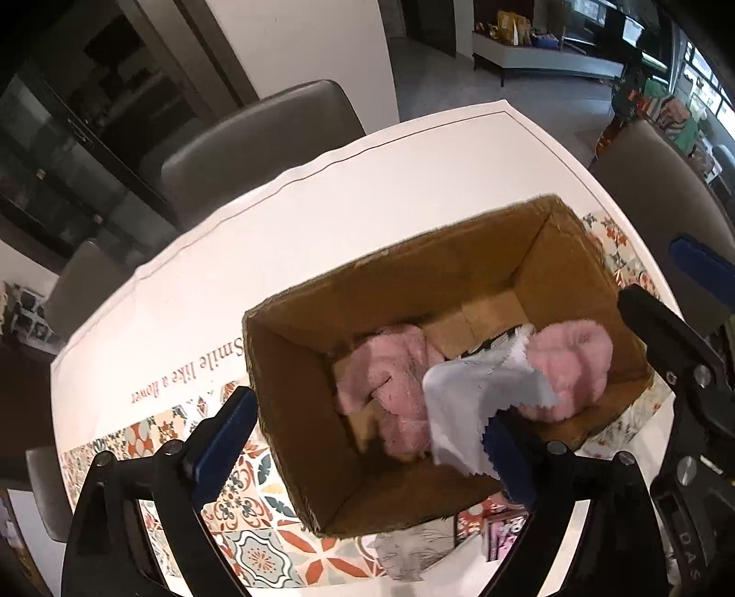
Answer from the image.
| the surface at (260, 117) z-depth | 355 mm |
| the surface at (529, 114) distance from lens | 1286 mm |
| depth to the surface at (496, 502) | 221 mm |
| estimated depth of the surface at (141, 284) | 415 mm |
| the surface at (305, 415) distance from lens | 192 mm |
